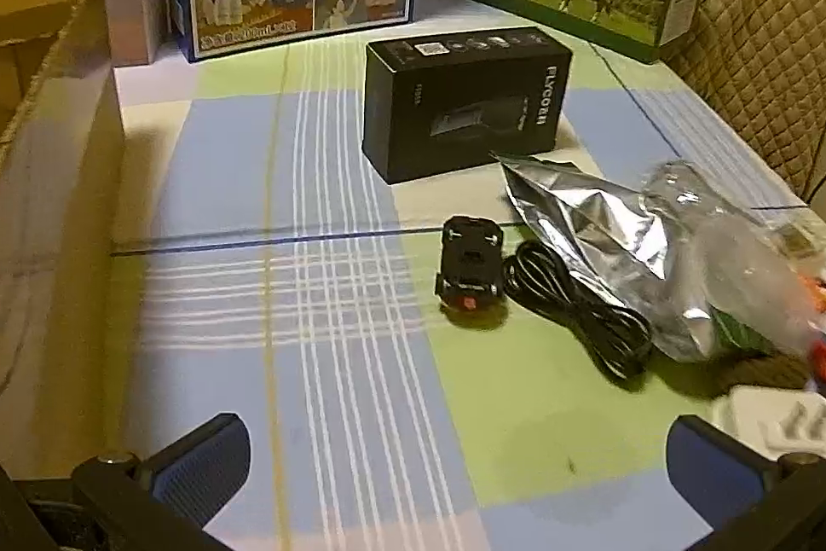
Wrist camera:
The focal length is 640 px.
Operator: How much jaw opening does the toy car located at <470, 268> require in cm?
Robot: roughly 3.2 cm
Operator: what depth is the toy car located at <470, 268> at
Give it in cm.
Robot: roughly 31.8 cm
